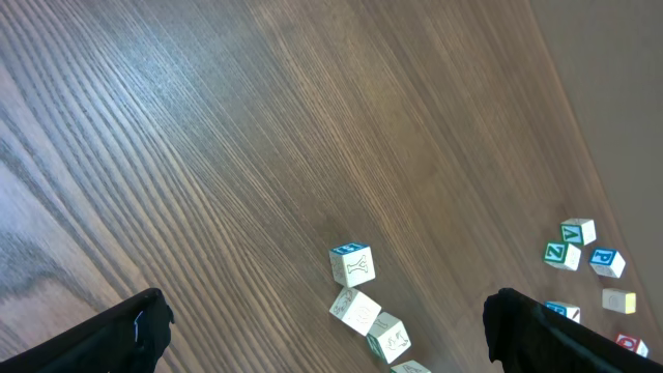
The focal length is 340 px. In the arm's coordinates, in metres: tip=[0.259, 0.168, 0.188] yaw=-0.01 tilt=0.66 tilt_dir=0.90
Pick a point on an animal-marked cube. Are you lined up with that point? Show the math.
Animal-marked cube: at (353, 269)
Spot straight below the gripper: (226, 237)
Offset right in the picture: about 0.105 m
Offset up in the picture: about -0.030 m
Picture right, in the arm's axes = (cos(yaw), sin(yaw)) = (cos(-0.01), sin(-0.01)) = (1.000, -0.010)
Picture up, in the arm's axes = (-sin(yaw), cos(yaw)) = (0.010, 1.000)
Move = offset right * picture right + offset up * picture up = 0.105 * (1.000, -0.010) + (-0.030) * (0.010, 1.000) = (0.105, -0.031) m
Target = tip + move = (0.259, 0.168) + (0.105, -0.031) = (0.364, 0.137) m
Length of the move = sqrt(0.105^2 + (-0.031)^2) = 0.109 m
Lined up (within 0.02 m)? 0.109 >= 0.02, so no
